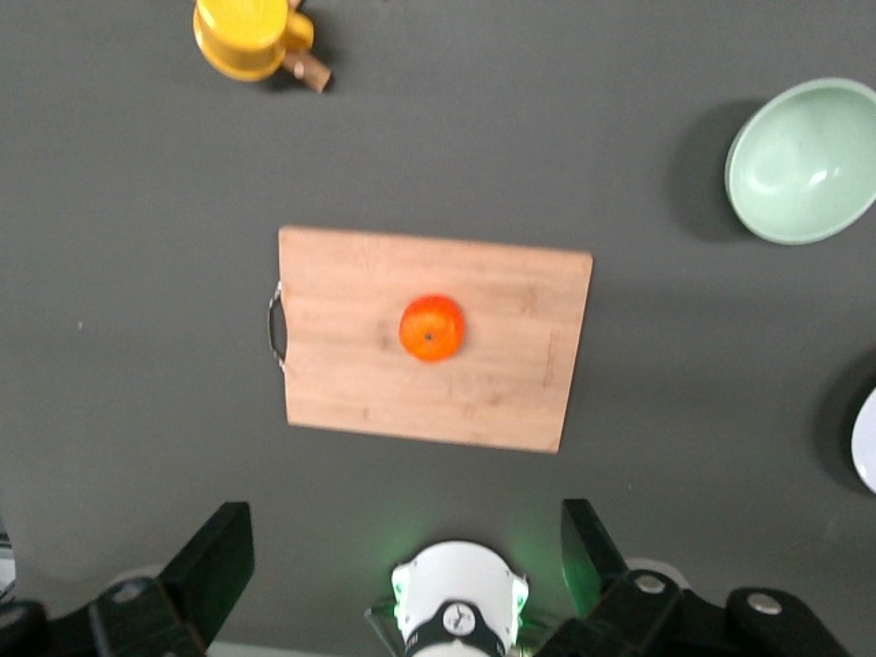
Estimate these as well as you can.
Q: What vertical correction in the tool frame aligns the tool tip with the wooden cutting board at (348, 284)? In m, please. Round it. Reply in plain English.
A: Go 0.08 metres up.
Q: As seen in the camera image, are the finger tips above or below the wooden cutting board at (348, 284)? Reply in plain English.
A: In the camera image, the finger tips are below the wooden cutting board at (348, 284).
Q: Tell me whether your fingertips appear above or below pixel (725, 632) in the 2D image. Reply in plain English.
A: The fingertips appear above pixel (725, 632) in the 2D image.
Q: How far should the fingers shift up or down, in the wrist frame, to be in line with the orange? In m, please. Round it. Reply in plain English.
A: I'd say 0.04 metres up.
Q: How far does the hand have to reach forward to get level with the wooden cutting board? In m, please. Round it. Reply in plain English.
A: About 0.42 metres, forward only.
